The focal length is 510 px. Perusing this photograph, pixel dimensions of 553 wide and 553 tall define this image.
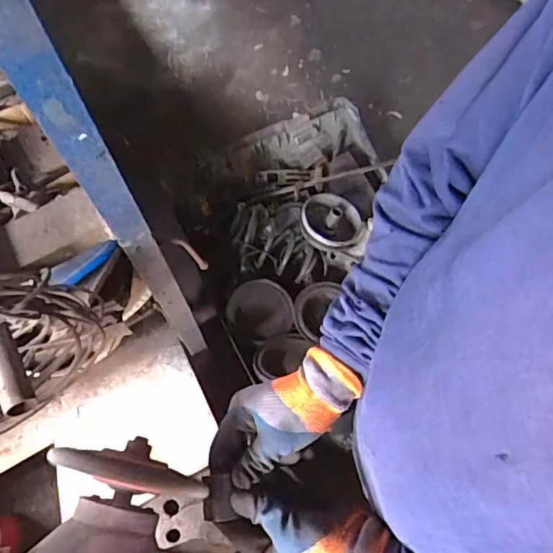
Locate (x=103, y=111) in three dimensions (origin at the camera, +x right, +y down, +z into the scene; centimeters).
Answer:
(-58.5, -55.8, 173.2)

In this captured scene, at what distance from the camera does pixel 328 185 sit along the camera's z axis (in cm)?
163.2

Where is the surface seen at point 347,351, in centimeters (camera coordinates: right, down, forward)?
(6.6, 7.0, 47.7)

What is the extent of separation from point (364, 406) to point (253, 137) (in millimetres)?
1396

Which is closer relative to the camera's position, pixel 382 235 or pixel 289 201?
pixel 382 235

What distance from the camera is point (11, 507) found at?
135.5 cm

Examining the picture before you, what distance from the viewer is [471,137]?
17.50 inches

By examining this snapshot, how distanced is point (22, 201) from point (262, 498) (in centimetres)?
93.1

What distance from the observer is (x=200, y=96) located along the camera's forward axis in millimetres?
1911

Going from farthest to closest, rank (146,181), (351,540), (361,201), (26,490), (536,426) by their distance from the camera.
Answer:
1. (146,181)
2. (361,201)
3. (26,490)
4. (351,540)
5. (536,426)

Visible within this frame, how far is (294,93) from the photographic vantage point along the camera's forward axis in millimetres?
2022

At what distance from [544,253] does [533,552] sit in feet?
0.57

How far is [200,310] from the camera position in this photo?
1.59m

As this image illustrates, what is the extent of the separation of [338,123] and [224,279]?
2.190 ft

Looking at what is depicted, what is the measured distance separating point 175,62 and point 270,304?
1.11 m

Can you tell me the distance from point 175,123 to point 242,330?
852 millimetres

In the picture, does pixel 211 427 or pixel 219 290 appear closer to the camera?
pixel 211 427

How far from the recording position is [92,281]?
1118mm

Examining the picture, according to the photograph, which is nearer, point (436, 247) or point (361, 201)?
point (436, 247)

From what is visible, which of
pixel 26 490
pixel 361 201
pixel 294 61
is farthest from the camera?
pixel 294 61

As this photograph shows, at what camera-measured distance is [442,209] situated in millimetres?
476

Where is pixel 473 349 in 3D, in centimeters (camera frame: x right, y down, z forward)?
(12.9, 4.8, 33.4)

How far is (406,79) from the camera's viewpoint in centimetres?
205.7
